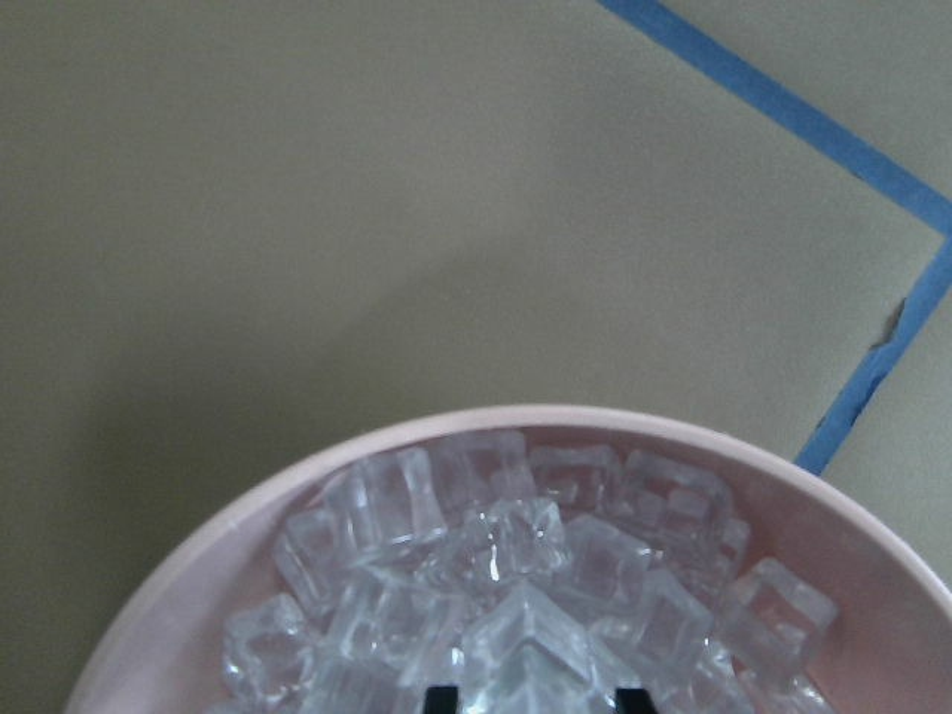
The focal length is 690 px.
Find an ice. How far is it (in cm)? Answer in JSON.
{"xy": [775, 618], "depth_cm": 18.4}
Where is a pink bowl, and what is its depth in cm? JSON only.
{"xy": [884, 661], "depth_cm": 16.5}
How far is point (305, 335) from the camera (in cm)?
22.1
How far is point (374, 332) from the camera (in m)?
0.22
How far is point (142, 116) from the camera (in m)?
0.21
